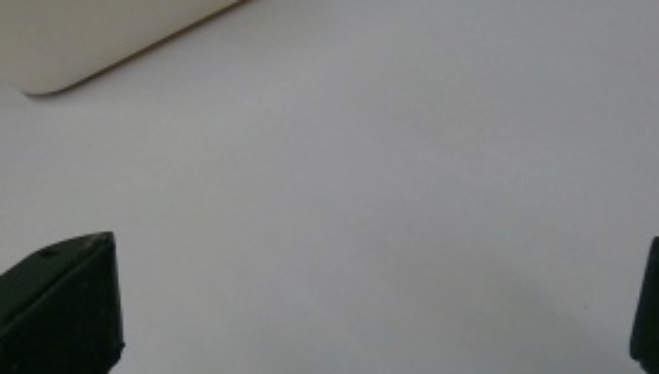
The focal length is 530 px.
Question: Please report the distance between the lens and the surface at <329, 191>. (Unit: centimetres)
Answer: It's 24.0cm away.

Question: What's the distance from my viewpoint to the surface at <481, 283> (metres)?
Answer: Roughly 0.193m.

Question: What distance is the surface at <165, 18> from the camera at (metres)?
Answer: Approximately 0.358m.

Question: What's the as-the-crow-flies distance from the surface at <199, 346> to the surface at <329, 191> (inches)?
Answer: It comes to 3.5in.

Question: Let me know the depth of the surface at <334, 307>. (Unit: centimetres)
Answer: The depth is 19.6cm.

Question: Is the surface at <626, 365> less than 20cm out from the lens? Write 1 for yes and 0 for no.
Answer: 1

